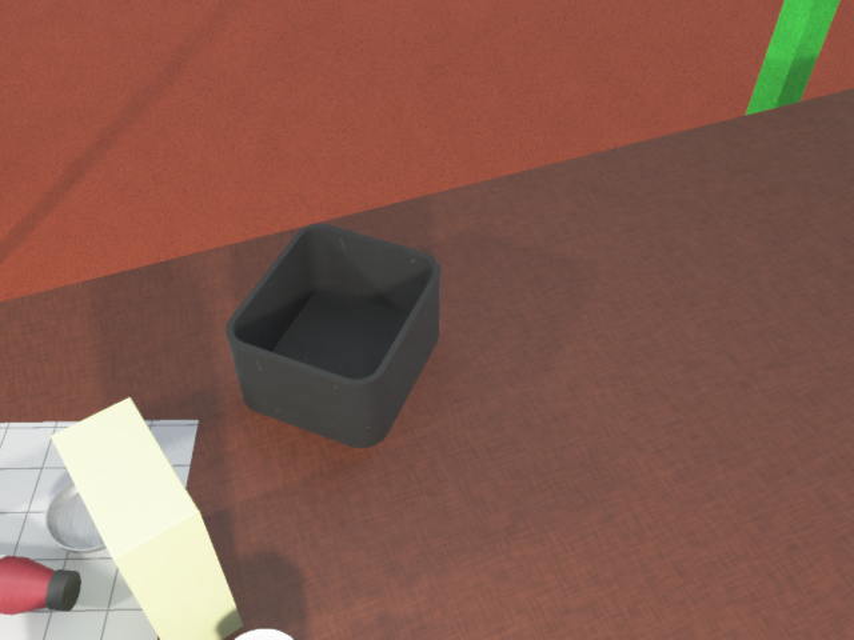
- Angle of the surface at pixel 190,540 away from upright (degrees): 0
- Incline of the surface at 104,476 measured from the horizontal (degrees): 0
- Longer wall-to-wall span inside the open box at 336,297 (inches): 6.3
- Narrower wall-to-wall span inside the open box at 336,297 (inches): 5.4
